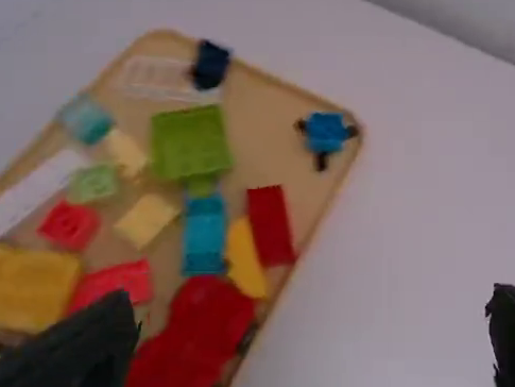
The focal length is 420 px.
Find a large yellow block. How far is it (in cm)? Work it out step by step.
Location: (16, 283)
Edge pixels: (12, 329), (24, 247)
Apparent span = sqrt((24 - 12)**2 + (329 - 247)**2) = 83 px
Actual span ~ 5.9 cm
Depth = focal length * actual span / apparent span = 420 * 5.9 / 83 = 29.9 cm
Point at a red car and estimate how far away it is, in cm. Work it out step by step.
Location: (192, 342)
Edge pixels: (162, 330), (223, 371)
Apparent span = sqrt((223 - 162)**2 + (371 - 330)**2) = 73 px
Actual span ~ 5.1 cm
Depth = focal length * actual span / apparent span = 420 * 5.1 / 73 = 29.3 cm
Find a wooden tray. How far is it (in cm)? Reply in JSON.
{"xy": [336, 173], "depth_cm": 38.7}
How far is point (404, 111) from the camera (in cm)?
43.1
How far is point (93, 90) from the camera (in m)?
0.414
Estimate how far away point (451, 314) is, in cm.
33.7
